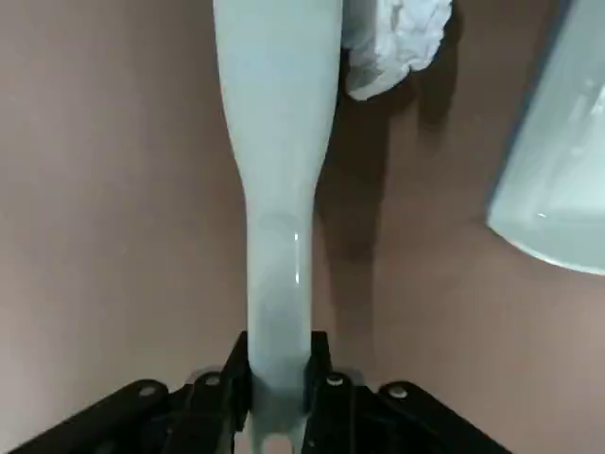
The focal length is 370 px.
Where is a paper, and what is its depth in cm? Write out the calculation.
Pixel: (396, 43)
Opposite edges: (348, 50), (437, 50)
Apparent size = 437 − 348 = 89 px
True size ≈ 3.8 cm
Depth = focal length × true size / apparent size = 370 × 3.8 / 89 = 15.8 cm
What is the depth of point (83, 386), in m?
0.261
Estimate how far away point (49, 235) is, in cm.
20.4
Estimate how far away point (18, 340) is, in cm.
24.3
